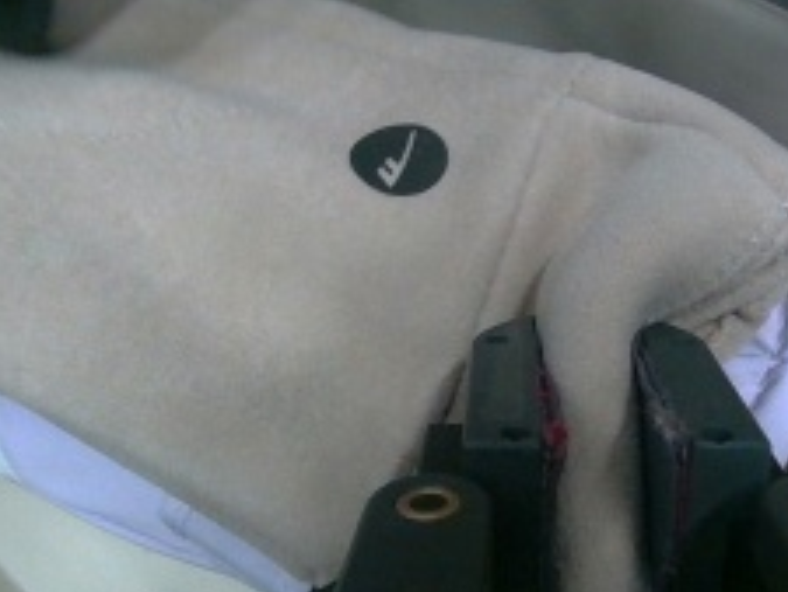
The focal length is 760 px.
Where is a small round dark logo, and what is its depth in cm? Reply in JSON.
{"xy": [401, 155], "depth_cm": 12.8}
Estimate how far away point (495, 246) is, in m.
0.115
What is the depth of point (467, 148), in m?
0.128
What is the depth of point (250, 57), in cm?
14.1
